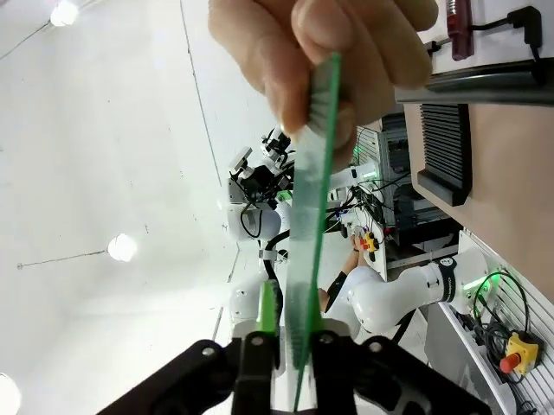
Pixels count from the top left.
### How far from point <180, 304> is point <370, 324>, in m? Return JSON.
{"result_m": 3.61}

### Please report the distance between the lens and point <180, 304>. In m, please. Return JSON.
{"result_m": 3.84}

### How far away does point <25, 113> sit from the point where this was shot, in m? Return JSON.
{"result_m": 3.18}

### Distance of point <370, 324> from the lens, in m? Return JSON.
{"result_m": 0.70}

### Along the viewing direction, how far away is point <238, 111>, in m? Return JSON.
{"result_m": 4.17}

